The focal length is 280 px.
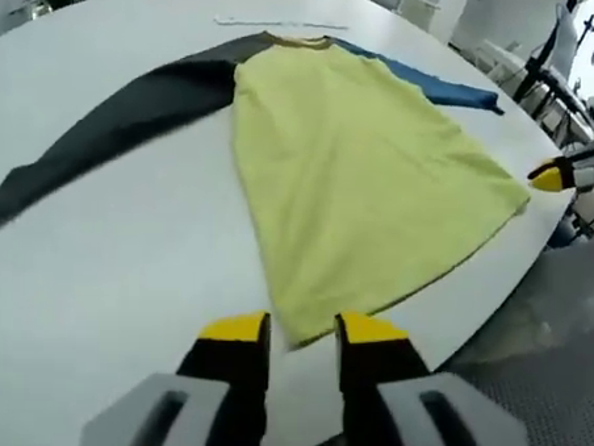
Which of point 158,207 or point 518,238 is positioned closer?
point 158,207

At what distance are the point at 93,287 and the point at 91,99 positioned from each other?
23.5 centimetres

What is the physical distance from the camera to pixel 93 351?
120 millimetres

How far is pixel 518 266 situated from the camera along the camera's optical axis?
217 millimetres

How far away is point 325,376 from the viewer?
0.472 ft

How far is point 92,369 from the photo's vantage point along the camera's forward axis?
114 millimetres

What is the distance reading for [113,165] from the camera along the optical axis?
195 millimetres

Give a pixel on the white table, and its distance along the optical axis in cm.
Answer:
(116, 283), 14.7 cm

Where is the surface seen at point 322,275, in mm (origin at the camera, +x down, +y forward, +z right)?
(34, 179, 17)

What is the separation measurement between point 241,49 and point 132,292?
34.3 cm

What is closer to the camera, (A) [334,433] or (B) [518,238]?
(A) [334,433]

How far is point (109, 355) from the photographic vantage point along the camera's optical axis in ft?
0.400

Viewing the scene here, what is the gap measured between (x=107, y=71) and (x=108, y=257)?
0.941 ft

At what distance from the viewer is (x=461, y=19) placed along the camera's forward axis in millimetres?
3380

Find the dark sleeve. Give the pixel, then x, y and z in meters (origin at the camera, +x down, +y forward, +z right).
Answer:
(109, 132), at (-0.080, 0.205, -0.174)

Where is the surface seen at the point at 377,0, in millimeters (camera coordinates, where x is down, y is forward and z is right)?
(-2115, 1958, 787)

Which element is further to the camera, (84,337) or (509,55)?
(509,55)

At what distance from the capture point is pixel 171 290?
0.155 metres

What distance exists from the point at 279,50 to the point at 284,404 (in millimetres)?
416
